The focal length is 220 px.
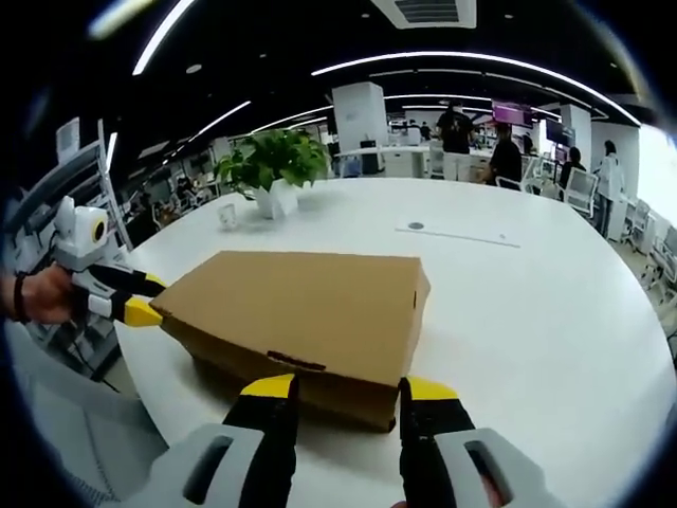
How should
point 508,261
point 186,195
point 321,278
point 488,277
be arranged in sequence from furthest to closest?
point 186,195
point 508,261
point 488,277
point 321,278

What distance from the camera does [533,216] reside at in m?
0.504

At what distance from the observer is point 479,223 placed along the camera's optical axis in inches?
19.12

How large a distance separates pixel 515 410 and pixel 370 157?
4639mm

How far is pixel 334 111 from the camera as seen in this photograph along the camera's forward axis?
4420 mm

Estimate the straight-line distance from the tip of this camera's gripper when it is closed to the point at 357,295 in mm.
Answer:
53

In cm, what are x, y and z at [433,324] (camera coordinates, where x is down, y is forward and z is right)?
(6.4, 26.1, 10.7)

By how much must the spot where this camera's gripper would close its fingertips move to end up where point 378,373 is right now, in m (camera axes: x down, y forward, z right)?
(-0.005, -0.023, 0.004)

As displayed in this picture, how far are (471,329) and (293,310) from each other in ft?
0.702

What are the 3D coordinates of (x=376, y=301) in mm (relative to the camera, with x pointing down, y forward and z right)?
(19, 155, 20)

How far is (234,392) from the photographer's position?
0.687 ft

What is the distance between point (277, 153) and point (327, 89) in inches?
222.98

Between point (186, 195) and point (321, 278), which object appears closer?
point (321, 278)

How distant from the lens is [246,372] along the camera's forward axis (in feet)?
0.499

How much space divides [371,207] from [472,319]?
1.572ft

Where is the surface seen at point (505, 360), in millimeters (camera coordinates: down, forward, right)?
(98, 193, 178)

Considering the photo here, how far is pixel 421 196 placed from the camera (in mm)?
709

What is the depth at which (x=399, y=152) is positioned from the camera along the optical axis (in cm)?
270.8

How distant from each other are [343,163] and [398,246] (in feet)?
13.536

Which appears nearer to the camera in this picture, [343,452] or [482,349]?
[343,452]

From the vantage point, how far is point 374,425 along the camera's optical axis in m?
0.164

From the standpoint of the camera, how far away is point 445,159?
2.286 meters

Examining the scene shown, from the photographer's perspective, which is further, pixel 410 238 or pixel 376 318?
pixel 410 238

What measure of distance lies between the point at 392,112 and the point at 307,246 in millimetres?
6477

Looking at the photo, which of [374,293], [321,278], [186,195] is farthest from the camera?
[186,195]

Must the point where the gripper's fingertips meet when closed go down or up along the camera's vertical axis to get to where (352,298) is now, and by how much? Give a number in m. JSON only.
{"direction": "up", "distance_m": 0.037}

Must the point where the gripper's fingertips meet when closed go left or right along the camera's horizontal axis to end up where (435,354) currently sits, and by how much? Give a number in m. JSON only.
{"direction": "right", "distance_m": 0.086}
